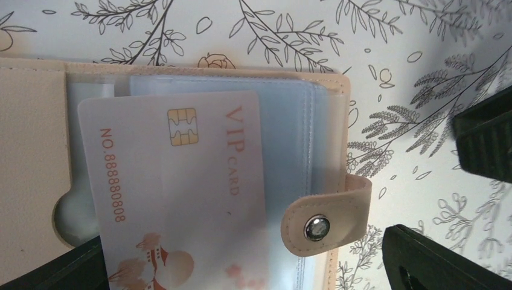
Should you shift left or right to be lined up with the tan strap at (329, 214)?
Right for the tan strap at (329, 214).

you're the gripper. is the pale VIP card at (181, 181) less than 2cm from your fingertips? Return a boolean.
False

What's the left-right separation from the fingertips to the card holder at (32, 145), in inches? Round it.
Estimate: 3in to the left.

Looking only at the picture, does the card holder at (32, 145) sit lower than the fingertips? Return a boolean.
False.

